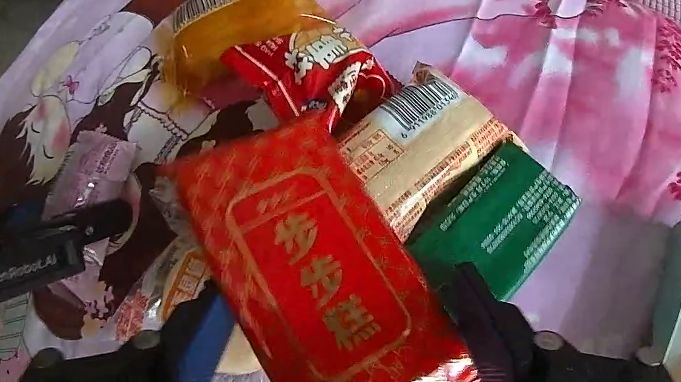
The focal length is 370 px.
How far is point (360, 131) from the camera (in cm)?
13.9
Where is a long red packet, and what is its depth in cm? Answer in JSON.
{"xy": [341, 318], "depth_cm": 9.8}
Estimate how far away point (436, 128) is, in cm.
13.8
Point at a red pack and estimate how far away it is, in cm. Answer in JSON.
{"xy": [321, 67], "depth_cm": 15.0}
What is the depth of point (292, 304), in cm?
10.0
